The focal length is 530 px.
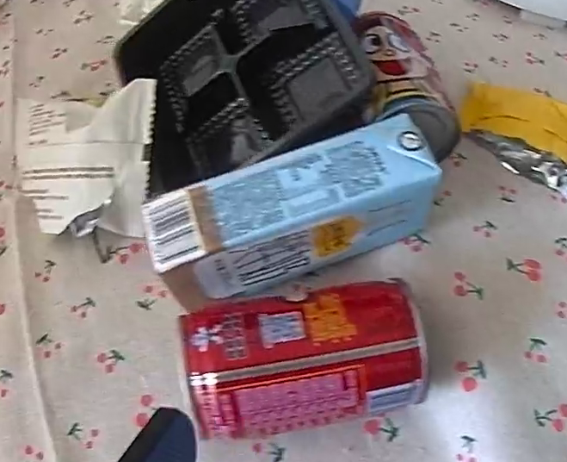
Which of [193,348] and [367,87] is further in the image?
[367,87]

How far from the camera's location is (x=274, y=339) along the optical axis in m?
0.174

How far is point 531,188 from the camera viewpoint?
0.264 metres

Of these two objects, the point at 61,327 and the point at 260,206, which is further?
the point at 61,327

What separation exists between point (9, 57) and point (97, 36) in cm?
6.9

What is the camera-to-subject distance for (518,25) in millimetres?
368

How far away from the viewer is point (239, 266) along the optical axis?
0.701 feet

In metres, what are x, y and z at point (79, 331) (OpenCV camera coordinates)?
(-0.095, 0.043, 0.228)

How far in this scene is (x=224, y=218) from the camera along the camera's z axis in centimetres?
19.9

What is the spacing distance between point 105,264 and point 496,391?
7.37 inches

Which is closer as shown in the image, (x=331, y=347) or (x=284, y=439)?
(x=331, y=347)

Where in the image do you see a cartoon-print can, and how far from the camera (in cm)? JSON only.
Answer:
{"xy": [399, 71], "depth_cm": 23.8}

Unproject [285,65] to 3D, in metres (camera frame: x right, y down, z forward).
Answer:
(-0.001, -0.076, 0.235)

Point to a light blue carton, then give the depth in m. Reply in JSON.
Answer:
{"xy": [292, 207], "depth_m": 0.200}

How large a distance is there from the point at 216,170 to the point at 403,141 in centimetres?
9.8

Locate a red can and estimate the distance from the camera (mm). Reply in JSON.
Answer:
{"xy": [304, 358], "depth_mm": 171}

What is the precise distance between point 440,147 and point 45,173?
0.650 ft

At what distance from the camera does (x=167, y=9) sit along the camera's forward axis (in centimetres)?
25.9

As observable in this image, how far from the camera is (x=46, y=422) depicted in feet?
0.668

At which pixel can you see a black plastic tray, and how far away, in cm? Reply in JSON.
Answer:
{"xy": [248, 59], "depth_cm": 24.4}

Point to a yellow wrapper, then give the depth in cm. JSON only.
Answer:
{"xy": [557, 141], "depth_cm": 25.8}

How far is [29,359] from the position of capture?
0.721ft
